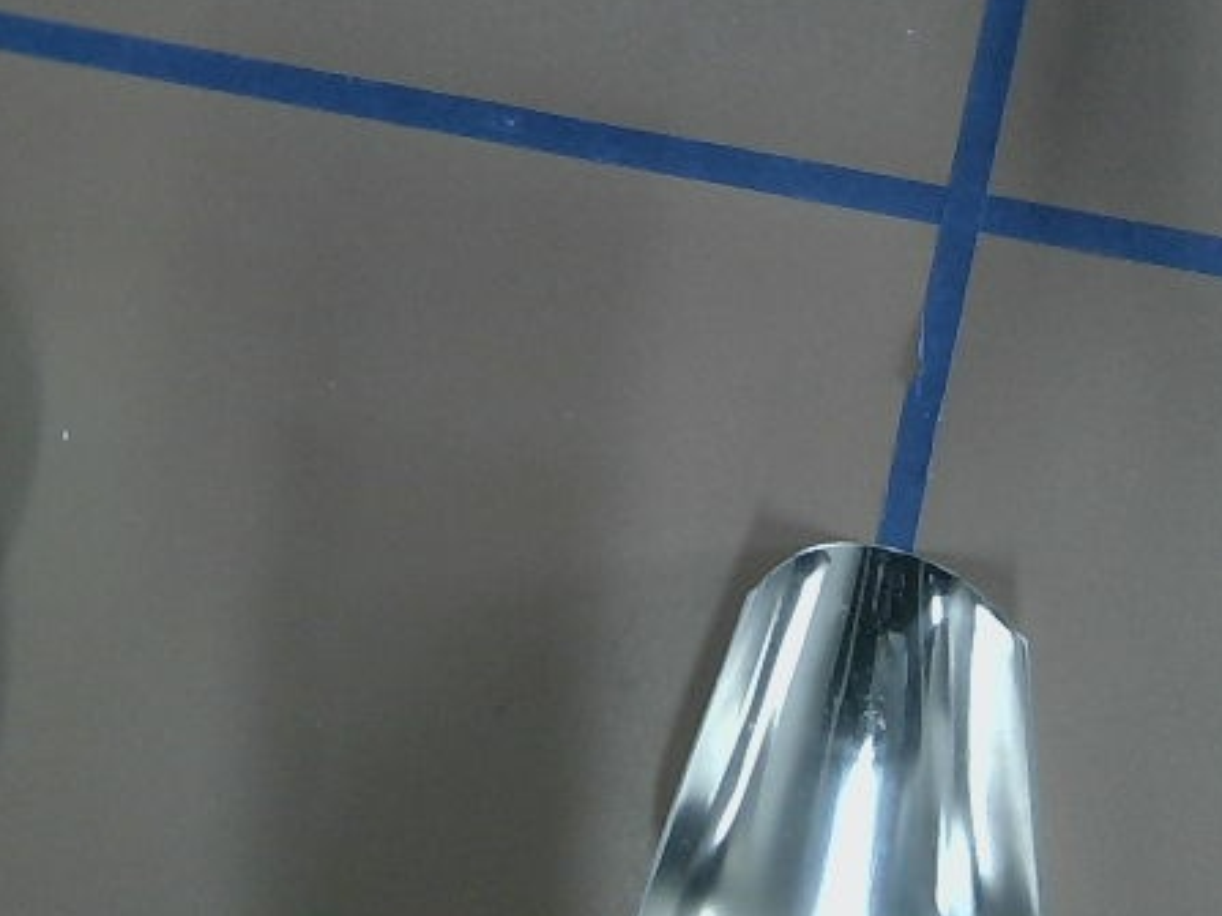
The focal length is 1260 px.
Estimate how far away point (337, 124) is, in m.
0.33
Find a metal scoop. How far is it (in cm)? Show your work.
Position in the image: (851, 857)
Edge pixels: (671, 810), (1034, 810)
Apparent size = 1034 - 671 = 363 px
Actual size ≈ 9.1 cm
Distance from the camera = focal length × actual size / apparent size = 1260 × 9.1 / 363 = 31.6 cm
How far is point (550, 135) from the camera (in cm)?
32.6
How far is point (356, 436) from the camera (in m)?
0.33
